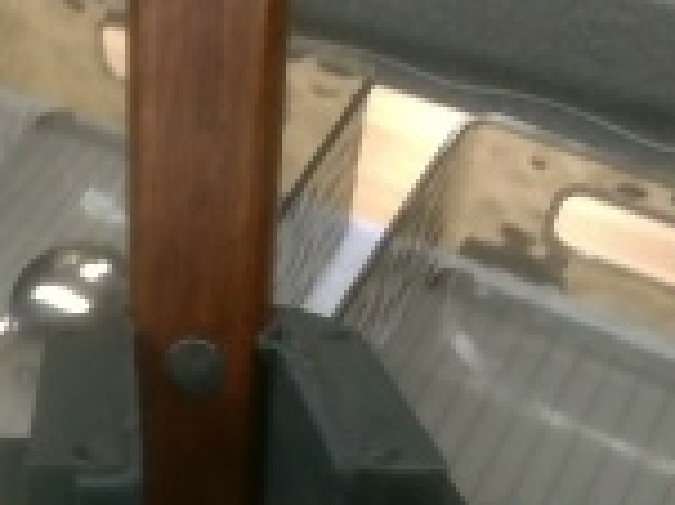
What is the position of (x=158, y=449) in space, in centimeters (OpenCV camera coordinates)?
(-1.7, 1.8, 8.9)

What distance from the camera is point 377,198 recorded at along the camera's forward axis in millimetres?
412

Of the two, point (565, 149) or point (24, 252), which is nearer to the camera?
point (565, 149)

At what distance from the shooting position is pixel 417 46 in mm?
1639

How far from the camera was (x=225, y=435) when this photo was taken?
8.9 centimetres

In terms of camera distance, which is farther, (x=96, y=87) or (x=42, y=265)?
(x=96, y=87)

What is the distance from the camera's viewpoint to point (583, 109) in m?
1.570

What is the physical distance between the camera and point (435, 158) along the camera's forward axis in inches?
12.75

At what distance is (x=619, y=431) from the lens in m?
0.357

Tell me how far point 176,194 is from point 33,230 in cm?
32.7

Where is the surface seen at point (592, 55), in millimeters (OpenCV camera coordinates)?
(374, -298, 1642)

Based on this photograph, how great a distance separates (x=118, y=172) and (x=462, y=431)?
7.06 inches

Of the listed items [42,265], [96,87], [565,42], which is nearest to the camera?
[42,265]

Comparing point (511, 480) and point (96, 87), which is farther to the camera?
point (96, 87)

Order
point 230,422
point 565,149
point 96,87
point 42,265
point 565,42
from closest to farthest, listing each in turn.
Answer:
point 230,422 < point 565,149 < point 42,265 < point 96,87 < point 565,42

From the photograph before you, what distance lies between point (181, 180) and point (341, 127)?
250mm

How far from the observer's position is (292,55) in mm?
364

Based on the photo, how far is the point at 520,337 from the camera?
14.86 inches

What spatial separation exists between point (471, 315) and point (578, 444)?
0.060m

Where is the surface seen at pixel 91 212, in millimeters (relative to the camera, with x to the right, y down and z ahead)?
(-103, -17, 400)

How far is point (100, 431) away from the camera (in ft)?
0.239
